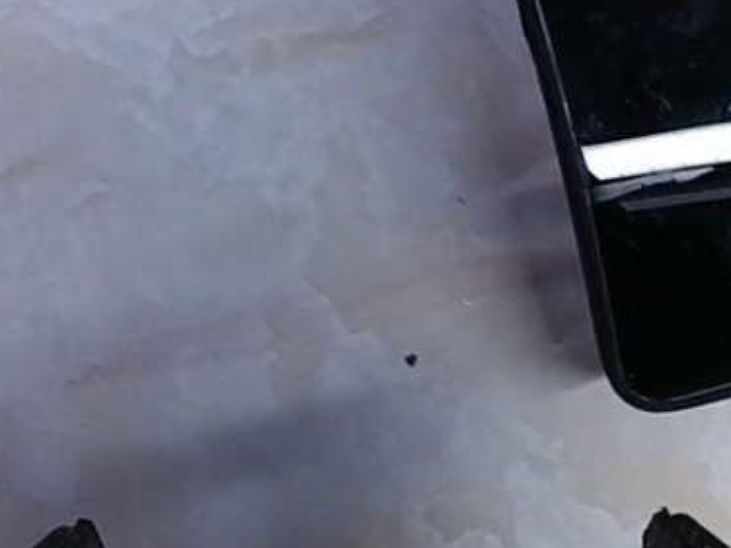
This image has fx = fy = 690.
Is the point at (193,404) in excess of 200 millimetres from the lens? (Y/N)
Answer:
N
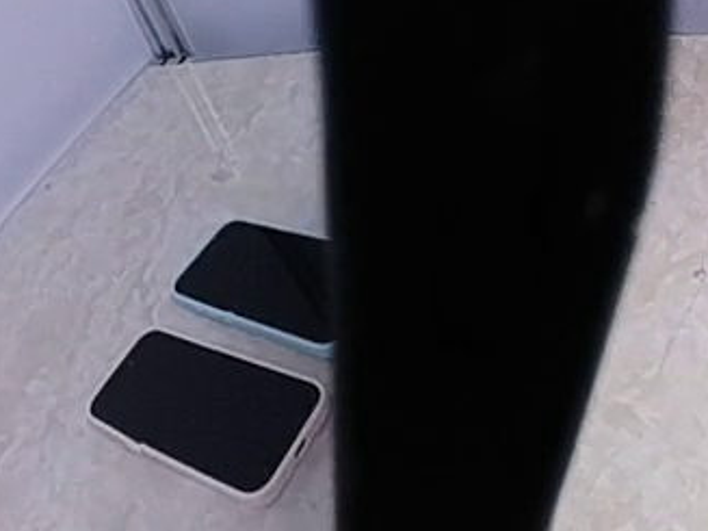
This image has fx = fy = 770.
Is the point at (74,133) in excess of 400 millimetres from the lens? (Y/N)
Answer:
Y
